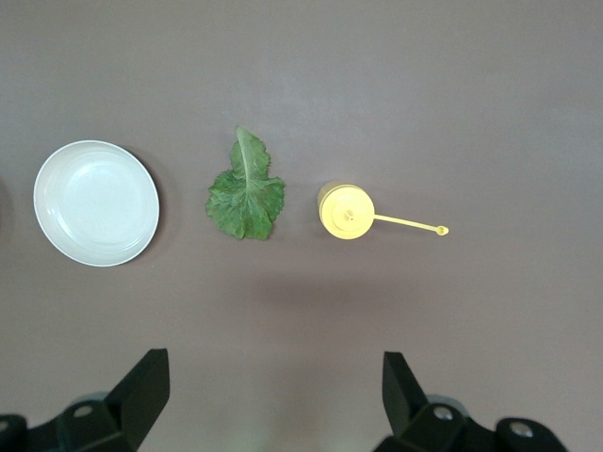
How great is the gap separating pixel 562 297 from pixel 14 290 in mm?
925

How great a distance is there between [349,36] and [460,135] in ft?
0.741

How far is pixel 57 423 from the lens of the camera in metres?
0.103

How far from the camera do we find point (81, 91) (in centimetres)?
56.0

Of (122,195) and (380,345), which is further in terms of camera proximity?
(380,345)

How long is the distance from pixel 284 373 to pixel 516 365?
1.322 ft

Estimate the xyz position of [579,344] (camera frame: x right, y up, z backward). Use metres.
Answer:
(0.470, -0.199, -0.615)

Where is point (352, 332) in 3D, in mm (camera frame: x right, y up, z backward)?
(83, -179, -619)

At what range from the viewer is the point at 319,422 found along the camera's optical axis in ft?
2.132

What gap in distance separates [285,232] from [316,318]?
0.157 meters

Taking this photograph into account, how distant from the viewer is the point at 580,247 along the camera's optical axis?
587 millimetres

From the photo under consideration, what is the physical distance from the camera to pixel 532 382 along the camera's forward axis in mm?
629

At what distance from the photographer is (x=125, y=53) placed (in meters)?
0.549

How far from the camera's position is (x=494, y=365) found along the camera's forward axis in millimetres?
625

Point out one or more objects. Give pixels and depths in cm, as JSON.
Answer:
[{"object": "green lettuce leaf", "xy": [244, 191], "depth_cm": 56.5}, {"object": "yellow squeeze bottle", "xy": [346, 211], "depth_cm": 40.9}, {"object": "cream-white plate", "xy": [96, 203], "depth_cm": 58.2}]

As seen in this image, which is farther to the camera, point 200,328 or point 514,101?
point 200,328

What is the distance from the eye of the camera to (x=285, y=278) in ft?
1.987
